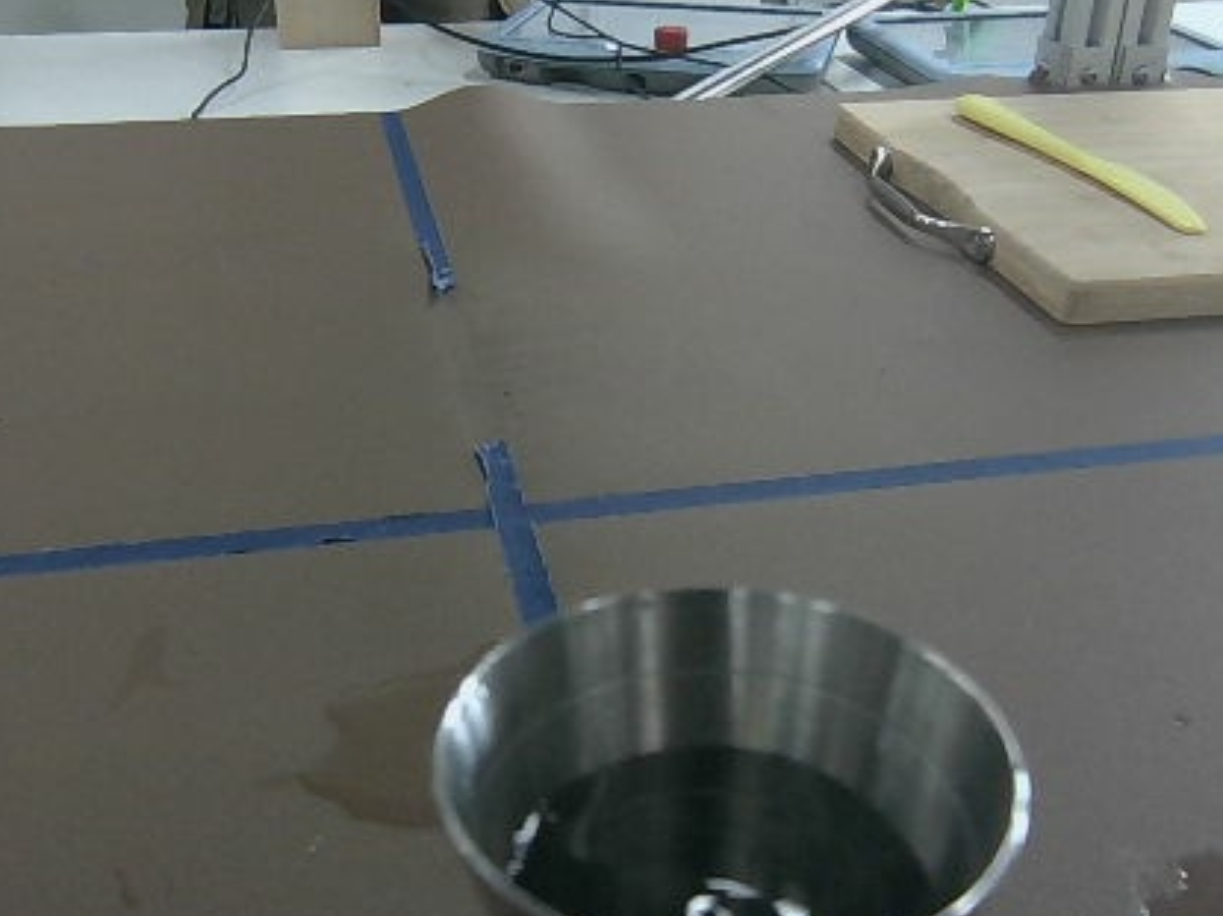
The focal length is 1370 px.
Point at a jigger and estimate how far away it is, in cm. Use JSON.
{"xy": [732, 805], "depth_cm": 19.7}
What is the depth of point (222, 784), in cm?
28.1
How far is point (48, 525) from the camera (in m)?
0.365
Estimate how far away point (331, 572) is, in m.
0.348
